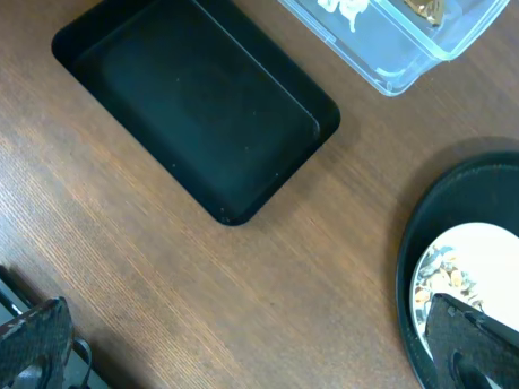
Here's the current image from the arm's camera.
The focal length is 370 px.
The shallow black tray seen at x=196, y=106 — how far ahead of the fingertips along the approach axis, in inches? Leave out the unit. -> 13.5
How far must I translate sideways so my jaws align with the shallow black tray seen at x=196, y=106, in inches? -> 2.5 left
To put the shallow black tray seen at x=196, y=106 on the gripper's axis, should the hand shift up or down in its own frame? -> down
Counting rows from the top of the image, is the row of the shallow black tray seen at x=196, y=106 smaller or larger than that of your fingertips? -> smaller
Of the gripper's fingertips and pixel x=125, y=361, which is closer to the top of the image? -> the gripper's fingertips
